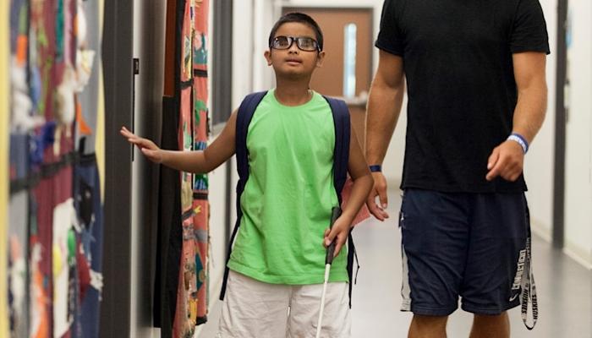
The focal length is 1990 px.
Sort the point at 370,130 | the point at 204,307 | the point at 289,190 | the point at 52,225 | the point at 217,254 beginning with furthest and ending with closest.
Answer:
the point at 217,254 > the point at 204,307 > the point at 370,130 > the point at 289,190 > the point at 52,225

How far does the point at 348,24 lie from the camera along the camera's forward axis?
2504 cm

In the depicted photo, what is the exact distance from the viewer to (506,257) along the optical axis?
213 inches

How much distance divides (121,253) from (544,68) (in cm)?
124

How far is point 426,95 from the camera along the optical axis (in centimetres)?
546

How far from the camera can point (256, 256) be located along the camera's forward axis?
496 cm

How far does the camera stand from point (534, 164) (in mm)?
17328

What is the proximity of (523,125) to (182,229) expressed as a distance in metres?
1.34

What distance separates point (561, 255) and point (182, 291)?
775cm

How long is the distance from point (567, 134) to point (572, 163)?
382 mm

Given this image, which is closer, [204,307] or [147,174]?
[147,174]

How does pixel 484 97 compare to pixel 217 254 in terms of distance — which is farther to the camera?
pixel 217 254

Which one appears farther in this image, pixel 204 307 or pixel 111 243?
pixel 204 307

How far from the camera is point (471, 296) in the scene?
5460 millimetres

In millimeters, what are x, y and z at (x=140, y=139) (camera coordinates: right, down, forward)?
(-376, -73, 4803)

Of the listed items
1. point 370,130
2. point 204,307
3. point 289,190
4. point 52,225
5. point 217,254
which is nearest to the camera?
point 52,225

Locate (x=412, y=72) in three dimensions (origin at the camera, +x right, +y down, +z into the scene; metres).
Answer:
(0.32, -0.27, 5.53)

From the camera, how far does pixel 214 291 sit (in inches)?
390

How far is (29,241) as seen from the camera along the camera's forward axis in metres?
3.07

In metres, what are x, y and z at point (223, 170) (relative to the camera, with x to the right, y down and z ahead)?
(-0.39, 0.01, 10.83)

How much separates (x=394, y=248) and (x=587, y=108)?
1.91 m

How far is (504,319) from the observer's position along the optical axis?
5.66 metres

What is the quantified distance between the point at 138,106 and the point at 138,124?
50 mm
